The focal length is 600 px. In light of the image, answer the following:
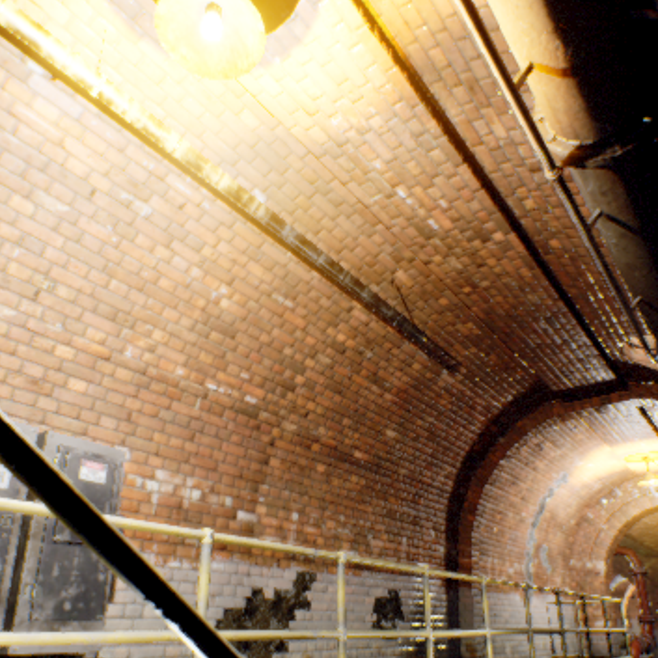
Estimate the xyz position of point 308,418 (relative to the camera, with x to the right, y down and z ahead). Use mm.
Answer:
(-204, 936, 5961)

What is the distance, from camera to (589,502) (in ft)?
41.5

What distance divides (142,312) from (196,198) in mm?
914

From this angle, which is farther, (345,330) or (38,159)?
(345,330)

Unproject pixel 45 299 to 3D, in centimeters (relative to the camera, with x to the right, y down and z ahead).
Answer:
(-185, -17, 398)

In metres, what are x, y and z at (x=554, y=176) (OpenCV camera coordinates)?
(0.96, -0.63, 2.62)

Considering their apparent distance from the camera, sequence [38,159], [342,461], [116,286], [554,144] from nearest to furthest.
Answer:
1. [554,144]
2. [38,159]
3. [116,286]
4. [342,461]

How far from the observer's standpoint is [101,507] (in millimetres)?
3810

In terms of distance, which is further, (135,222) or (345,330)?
(345,330)

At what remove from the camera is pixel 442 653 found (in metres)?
7.42

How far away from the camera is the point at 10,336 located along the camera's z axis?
12.6 feet

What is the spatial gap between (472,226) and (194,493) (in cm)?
313

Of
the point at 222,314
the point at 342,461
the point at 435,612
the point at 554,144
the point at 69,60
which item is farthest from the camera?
the point at 435,612

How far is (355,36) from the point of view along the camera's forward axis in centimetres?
347

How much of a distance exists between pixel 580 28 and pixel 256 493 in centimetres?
442

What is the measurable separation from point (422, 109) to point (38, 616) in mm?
3802

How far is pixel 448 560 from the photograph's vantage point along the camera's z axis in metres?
8.17

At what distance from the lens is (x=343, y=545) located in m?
6.30

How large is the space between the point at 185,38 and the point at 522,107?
1.65 meters

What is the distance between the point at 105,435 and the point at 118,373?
0.46 metres

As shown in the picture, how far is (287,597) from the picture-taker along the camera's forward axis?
535 cm

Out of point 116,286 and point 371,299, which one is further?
point 371,299

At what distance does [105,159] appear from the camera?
3.91 metres
